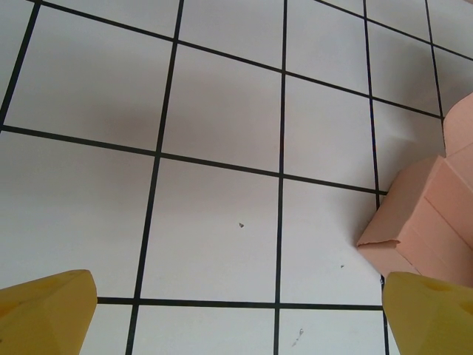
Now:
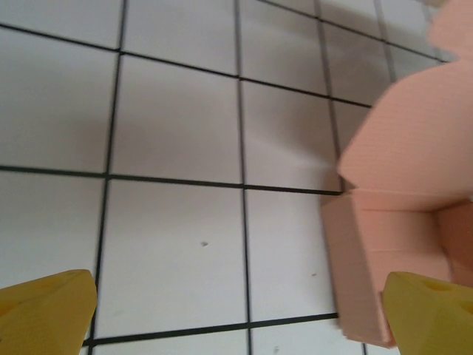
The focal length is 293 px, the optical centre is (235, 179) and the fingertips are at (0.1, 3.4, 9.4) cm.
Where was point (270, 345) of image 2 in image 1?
[296, 326]
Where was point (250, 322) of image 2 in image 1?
[278, 302]
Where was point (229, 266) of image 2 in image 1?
[262, 249]
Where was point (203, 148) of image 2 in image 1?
[245, 135]
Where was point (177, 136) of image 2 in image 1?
[222, 123]
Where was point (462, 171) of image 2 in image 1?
out of view
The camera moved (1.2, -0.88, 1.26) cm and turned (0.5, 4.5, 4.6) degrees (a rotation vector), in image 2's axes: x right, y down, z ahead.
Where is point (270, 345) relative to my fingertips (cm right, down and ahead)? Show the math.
Same point in image 1: (296, 326)
Lens distortion: small
Without the rotation = (296, 326) rotated by (-0.5, -4.5, -4.6) degrees = (284, 323)
Parallax in y = 323 - 345 = -22 px
Pixels from centre = 323 - 179 = 144 px
Depth = (focal length * move down - pixels from centre * move ahead) / parallax = (293 * (-0.88) - 144 * 1.26) / (-22) = (-257.84 - 181.44) / (-22) = -439.28 / (-22) = 20.0 cm
Right of the camera = (x - centre x) * depth / focal length = (270 - 235) * 20.0 / 293 = 2.4 cm
Down from the camera = (y - centre y) * depth / focal length = (345 - 179) * 20.0 / 293 = 11.3 cm
From the fingertips = (right, down, depth) - fingertips = (2.4, 11.3, 20.0) - (0.1, 3.4, 9.4) = (2.3, 7.9, 10.6) cm
Between the fingers? no
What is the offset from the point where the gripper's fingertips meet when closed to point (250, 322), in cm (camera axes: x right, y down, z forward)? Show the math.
Same point in image 1: (278, 302)
Lens distortion: small
Without the rotation = (278, 302) rotated by (-0.5, -4.5, -4.6) degrees = (265, 301)
Parallax in y = 301 - 322 = -21 px
Pixels from centre = 301 - 179 = 122 px
Depth = (focal length * move down - pixels from centre * move ahead) / parallax = (293 * (-0.88) - 122 * 1.26) / (-21) = (-257.84 - 153.72) / (-21) = -411.56 / (-21) = 19.6 cm
Right of the camera = (x - centre x) * depth / focal length = (250 - 235) * 19.6 / 293 = 1.0 cm
Down from the camera = (y - centre y) * depth / focal length = (322 - 179) * 19.6 / 293 = 9.6 cm
From the fingertips = (right, down, depth) - fingertips = (1.0, 9.6, 19.6) - (0.1, 3.4, 9.4) = (0.9, 6.2, 10.2) cm
Between the fingers? no
